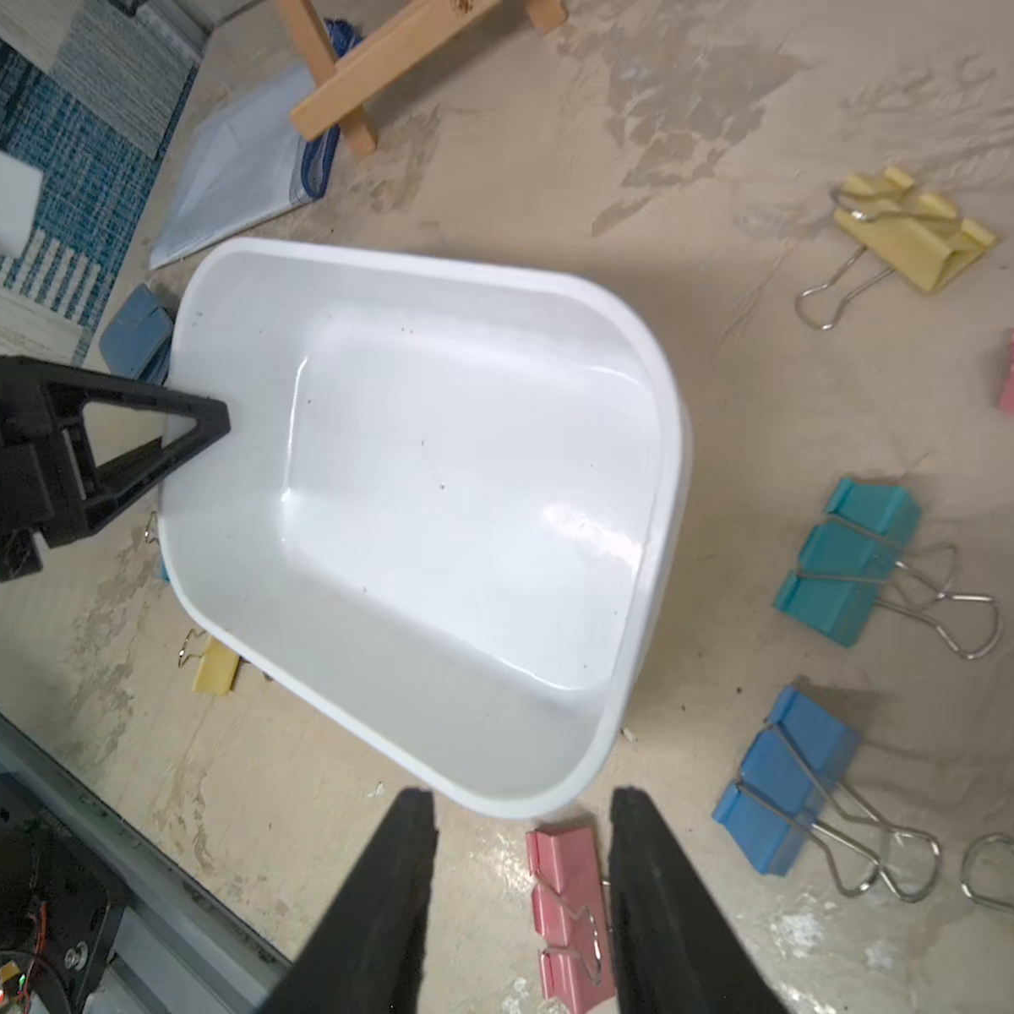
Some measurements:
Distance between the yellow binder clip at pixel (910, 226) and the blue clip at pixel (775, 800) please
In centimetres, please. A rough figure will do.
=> ~20 centimetres
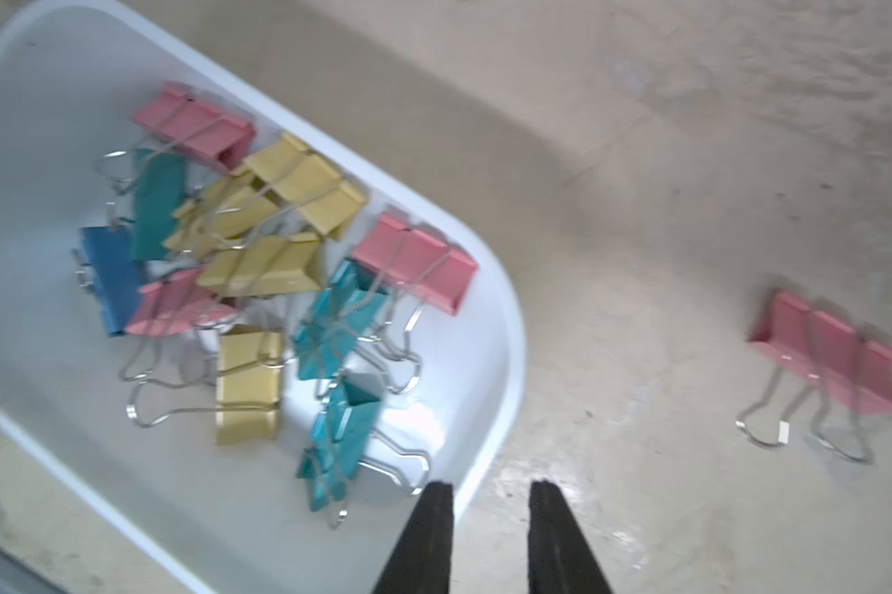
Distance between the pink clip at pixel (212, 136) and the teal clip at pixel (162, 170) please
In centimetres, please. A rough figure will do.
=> ~3 centimetres
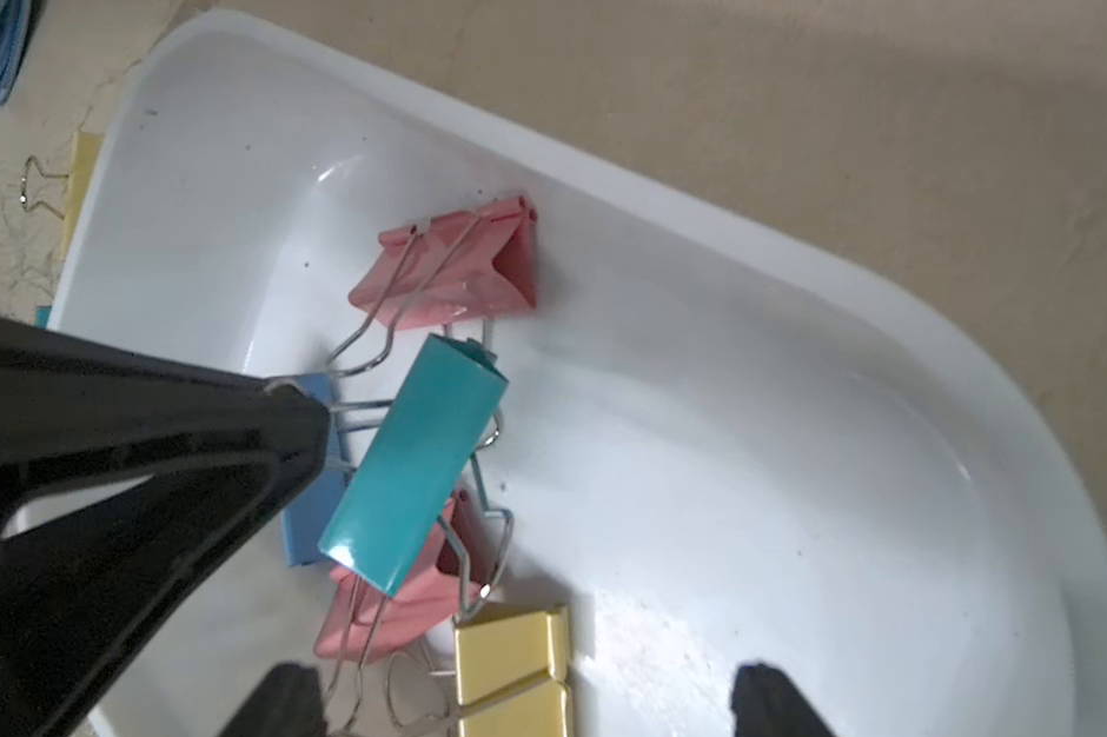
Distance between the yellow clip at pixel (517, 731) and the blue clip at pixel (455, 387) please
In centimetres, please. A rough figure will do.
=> ~8 centimetres
